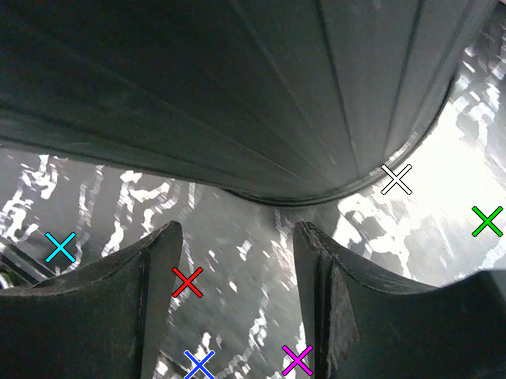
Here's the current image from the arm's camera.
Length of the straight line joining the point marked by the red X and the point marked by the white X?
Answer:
0.200 m
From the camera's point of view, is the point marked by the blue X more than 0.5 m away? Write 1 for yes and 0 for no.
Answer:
0
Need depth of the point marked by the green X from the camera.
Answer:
0.213 m
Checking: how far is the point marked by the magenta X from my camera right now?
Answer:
0.256 m
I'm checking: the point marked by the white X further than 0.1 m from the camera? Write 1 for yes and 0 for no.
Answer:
1
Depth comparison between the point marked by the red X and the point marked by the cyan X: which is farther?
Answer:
the point marked by the cyan X
